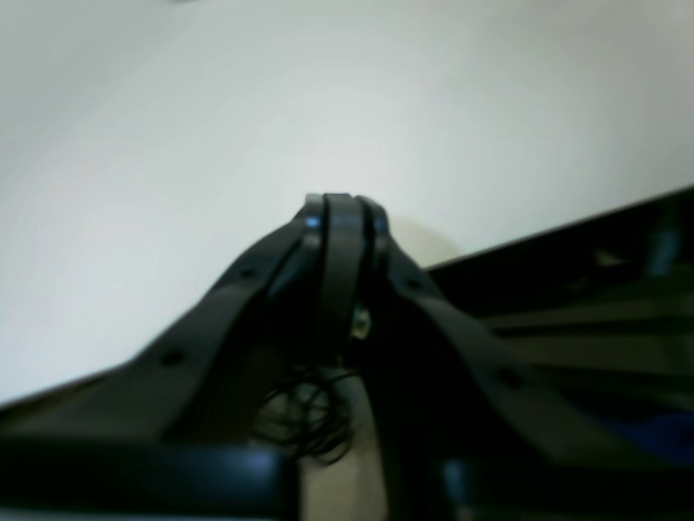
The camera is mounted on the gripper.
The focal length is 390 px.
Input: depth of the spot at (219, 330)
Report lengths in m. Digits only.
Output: 0.069
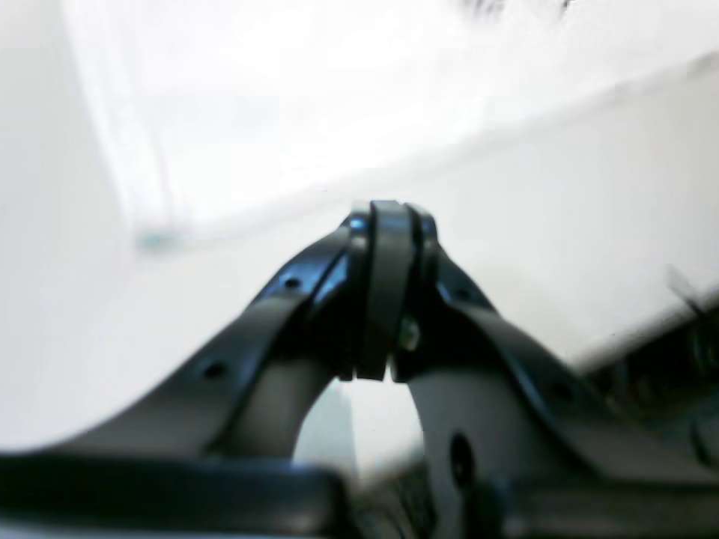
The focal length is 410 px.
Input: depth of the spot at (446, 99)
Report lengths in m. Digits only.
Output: 0.266
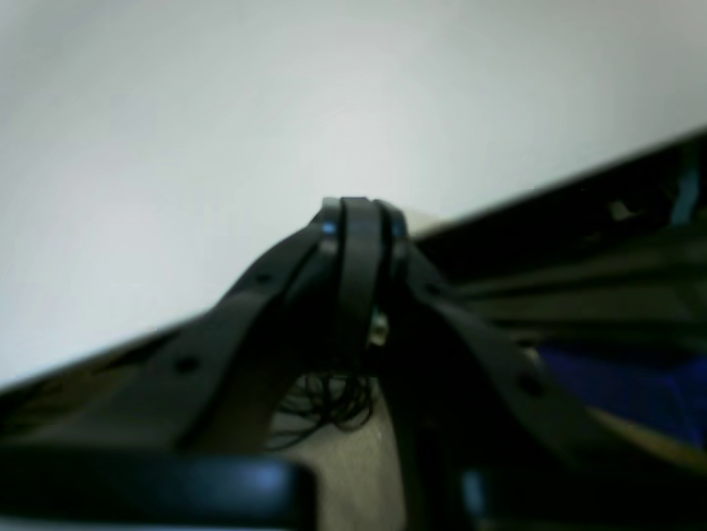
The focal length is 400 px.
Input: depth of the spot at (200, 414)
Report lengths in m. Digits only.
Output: 0.055
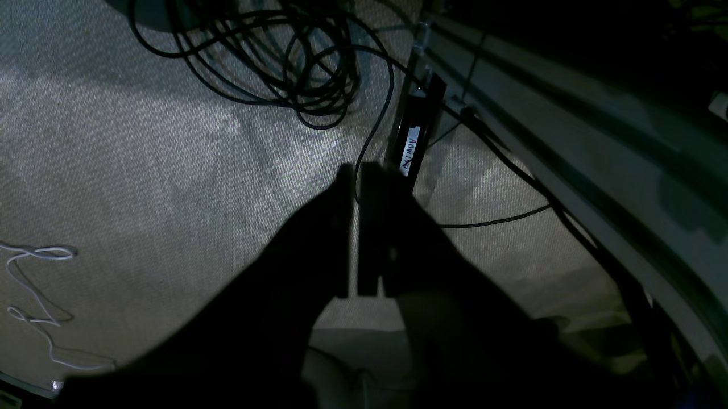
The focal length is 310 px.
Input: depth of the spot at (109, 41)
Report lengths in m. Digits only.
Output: 0.558
